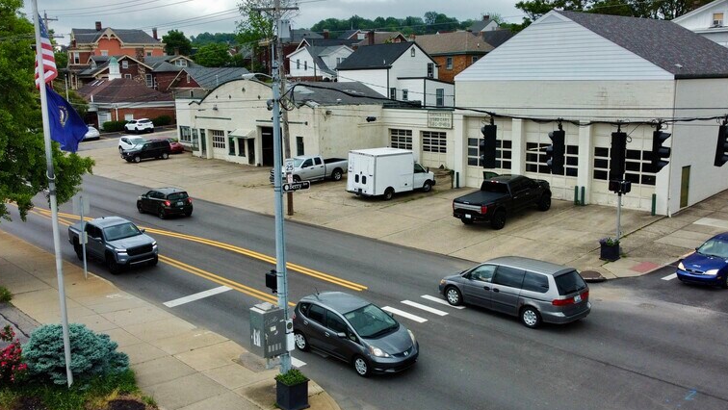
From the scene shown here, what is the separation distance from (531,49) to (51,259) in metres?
23.6

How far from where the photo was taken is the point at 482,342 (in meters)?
17.1

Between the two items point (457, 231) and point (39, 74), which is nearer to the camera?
point (39, 74)

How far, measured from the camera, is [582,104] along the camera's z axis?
3215 centimetres

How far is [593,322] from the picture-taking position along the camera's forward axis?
1838cm

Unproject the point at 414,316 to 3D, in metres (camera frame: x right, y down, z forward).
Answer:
(1.40, 3.08, 19.08)

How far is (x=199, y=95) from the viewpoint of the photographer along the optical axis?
5829 centimetres

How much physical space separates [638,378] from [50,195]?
513 inches

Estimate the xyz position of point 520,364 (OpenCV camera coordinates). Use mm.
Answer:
(3557, 3622, 15647)

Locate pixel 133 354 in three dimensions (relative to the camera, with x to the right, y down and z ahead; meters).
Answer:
(-5.53, 3.59, 16.57)

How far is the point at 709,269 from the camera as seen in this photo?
68.3 feet

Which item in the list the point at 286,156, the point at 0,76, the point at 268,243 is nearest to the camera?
the point at 0,76

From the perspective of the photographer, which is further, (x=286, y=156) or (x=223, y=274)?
(x=286, y=156)

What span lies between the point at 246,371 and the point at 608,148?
22.5m

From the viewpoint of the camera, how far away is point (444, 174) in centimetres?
4237

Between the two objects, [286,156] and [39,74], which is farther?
[286,156]

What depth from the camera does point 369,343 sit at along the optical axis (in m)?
15.1

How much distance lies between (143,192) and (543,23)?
81.3ft

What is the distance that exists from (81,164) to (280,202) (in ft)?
40.1

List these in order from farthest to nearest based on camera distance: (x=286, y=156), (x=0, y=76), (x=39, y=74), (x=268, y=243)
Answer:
(x=286, y=156) > (x=268, y=243) > (x=0, y=76) > (x=39, y=74)

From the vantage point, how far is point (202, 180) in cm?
4467

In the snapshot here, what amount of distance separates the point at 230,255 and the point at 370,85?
37692 mm

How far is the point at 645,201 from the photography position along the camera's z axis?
3066cm
